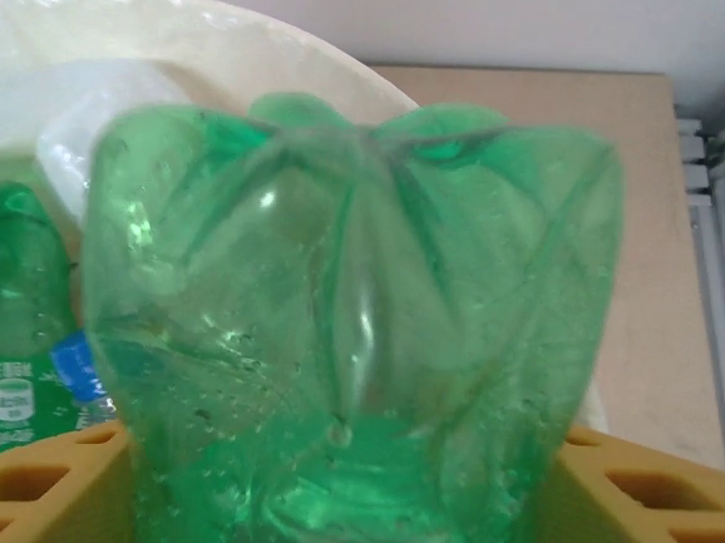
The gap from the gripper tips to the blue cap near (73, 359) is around 94 mm.
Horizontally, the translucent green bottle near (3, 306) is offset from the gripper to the left.
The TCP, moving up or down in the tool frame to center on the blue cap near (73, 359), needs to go 20 mm down.
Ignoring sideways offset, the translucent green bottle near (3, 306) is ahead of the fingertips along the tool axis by 70 mm.
